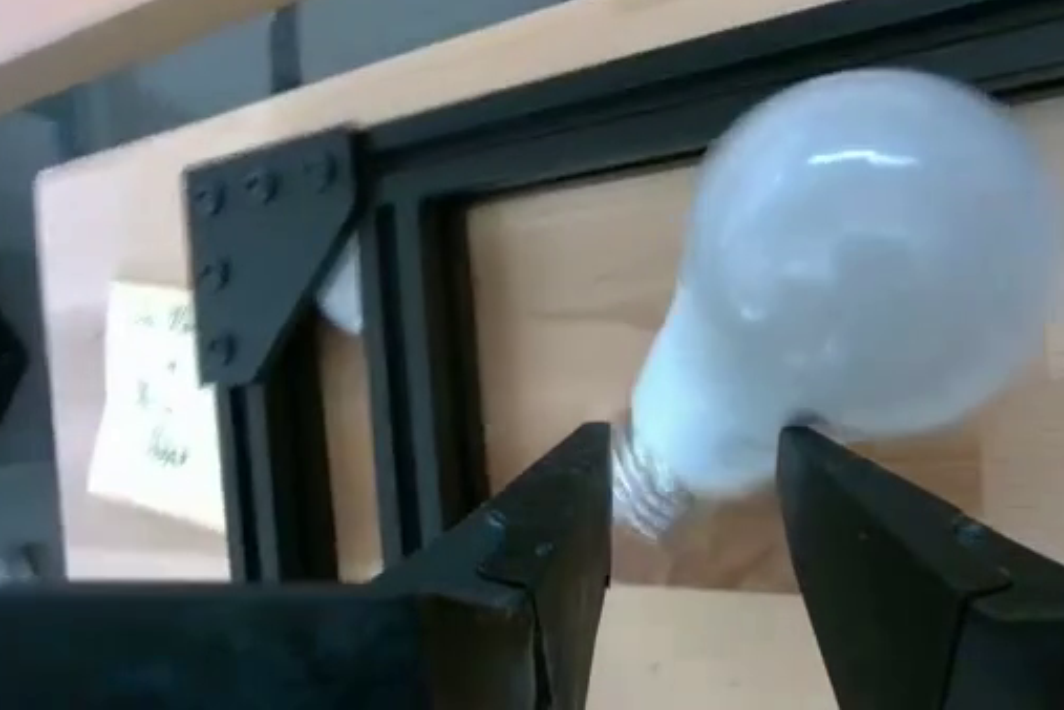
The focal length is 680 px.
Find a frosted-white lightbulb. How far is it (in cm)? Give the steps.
Pixel: (857, 269)
Edges: (652, 340), (1047, 185)
Size in the image = sqrt((1047 - 652)**2 + (340 - 185)**2) = 424 px
Real size ~ 6.6 cm
Depth = focal length * real size / size in the image = 680 * 6.6 / 424 = 10.6 cm
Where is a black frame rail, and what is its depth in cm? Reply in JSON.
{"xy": [408, 332], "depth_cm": 15.7}
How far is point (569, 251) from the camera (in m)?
0.160
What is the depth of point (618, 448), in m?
0.137
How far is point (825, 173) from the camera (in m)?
0.096
